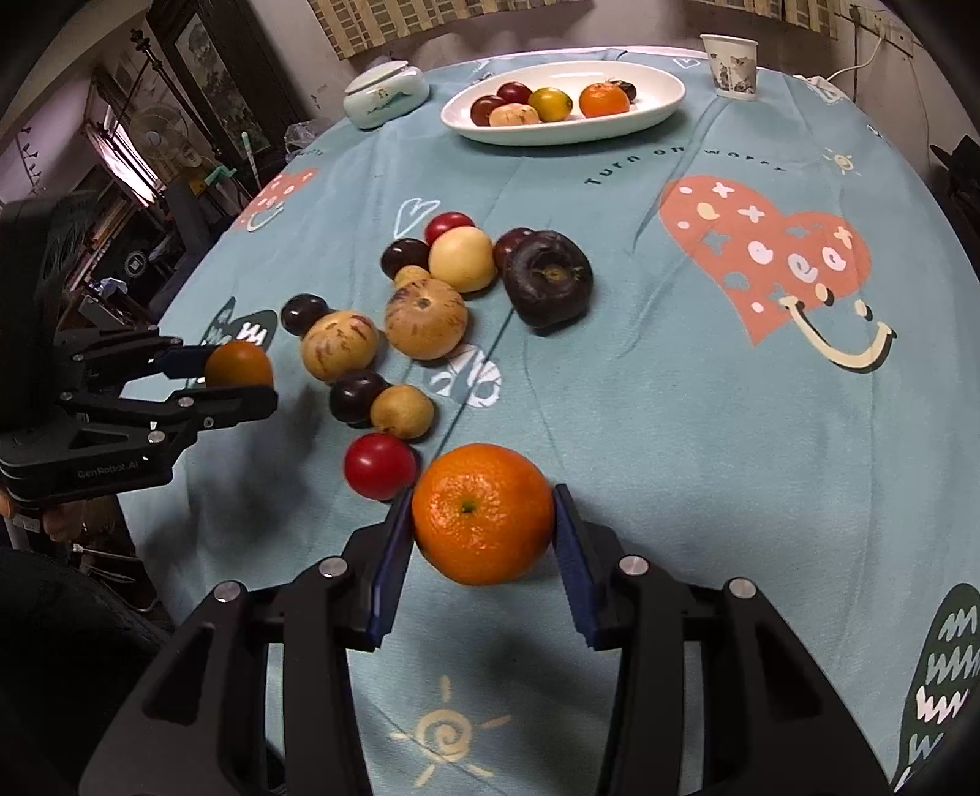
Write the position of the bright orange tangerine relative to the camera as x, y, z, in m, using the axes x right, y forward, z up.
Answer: (-0.001, 0.095, -0.030)
